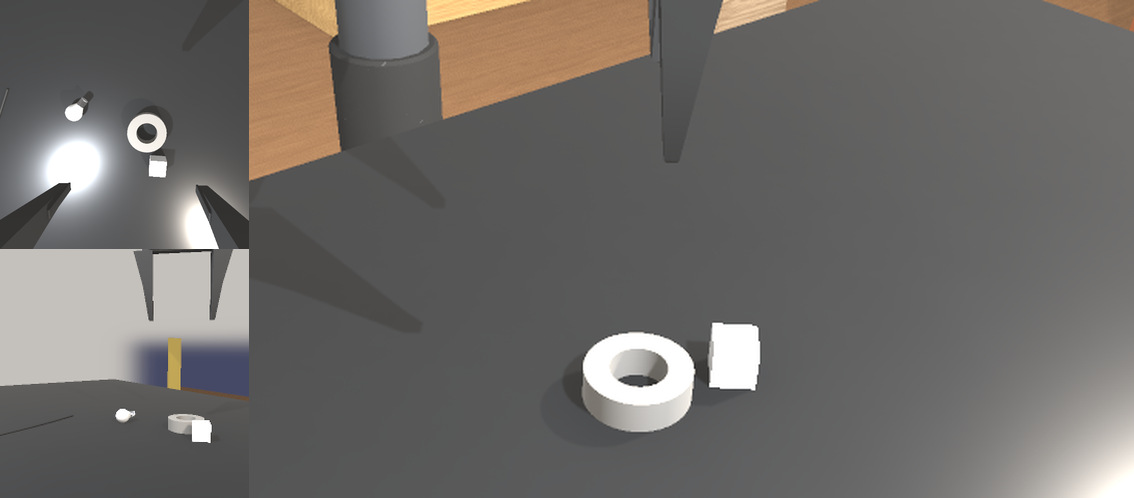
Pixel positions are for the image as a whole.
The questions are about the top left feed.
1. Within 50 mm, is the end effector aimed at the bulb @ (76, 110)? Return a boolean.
false
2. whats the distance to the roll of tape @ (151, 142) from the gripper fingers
approx. 164 mm
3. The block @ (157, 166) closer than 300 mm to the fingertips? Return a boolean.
true
